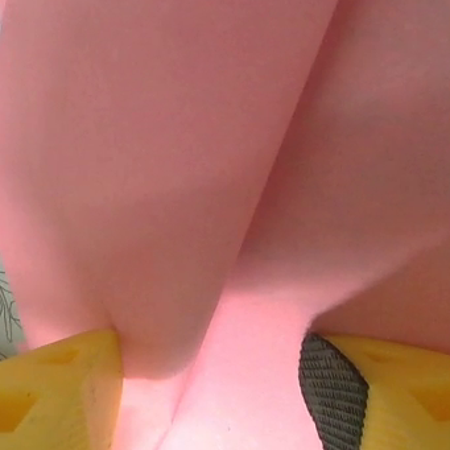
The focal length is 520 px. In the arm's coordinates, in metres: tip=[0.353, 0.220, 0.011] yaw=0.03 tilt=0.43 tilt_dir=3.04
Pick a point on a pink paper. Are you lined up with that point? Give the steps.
Pink paper: at (305, 85)
Going straight down, the gripper lands at: (233, 338)
Offset right in the picture ≈ 0.011 m
Offset up in the picture ≈ 0.050 m
Picture right, in the arm's axes = (cos(yaw), sin(yaw)) = (cos(0.03), sin(0.03)) = (1.000, 0.030)
Picture up, in the arm's axes = (-sin(yaw), cos(yaw)) = (-0.030, 1.000)
Move = offset right × picture right + offset up × picture up = 0.011 × (1.000, 0.030) + 0.050 × (-0.030, 1.000) = (0.009, 0.050) m
Target = tip + move = (0.353, 0.220) + (0.009, 0.050) = (0.362, 0.270) m
Length of the move = √(0.009² + 0.050²) = 0.051 m
Lined up (within 0.02 m)? 0.051 ≥ 0.02, so no
